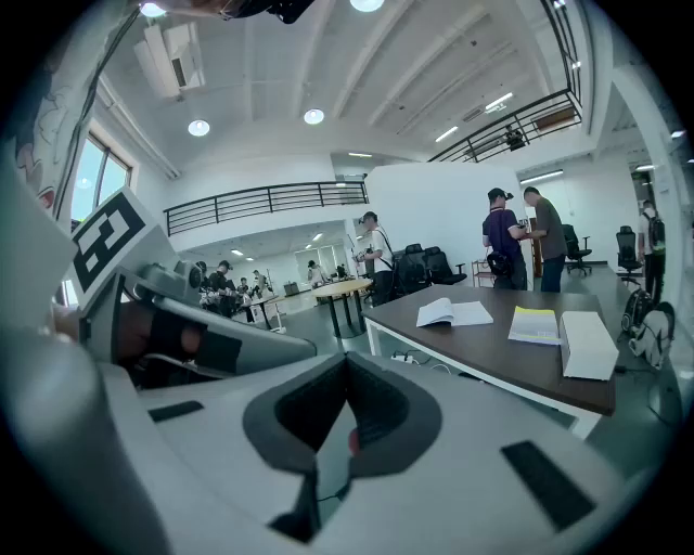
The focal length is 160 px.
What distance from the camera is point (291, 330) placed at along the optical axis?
10.767 ft

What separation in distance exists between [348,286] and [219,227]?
13.051 ft

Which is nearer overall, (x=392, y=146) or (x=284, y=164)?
(x=284, y=164)

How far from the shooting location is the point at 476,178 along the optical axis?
7.044 ft

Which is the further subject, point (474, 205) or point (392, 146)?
point (392, 146)

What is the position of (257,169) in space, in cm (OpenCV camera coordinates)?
(-262.6, -315.5, 404.3)

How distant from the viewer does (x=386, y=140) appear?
16.798 ft

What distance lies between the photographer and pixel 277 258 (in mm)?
5846

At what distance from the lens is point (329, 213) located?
4.669m

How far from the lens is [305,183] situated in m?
4.442

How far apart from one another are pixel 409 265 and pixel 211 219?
512.7cm

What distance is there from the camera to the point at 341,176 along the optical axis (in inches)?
210.84

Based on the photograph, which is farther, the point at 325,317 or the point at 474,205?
the point at 325,317

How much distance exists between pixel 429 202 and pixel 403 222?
87.2cm

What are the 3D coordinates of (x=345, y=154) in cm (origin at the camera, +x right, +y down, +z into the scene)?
(-1.5, -451.6, 530.7)

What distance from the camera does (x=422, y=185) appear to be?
318.4 cm

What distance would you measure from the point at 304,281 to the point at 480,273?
5.315 metres
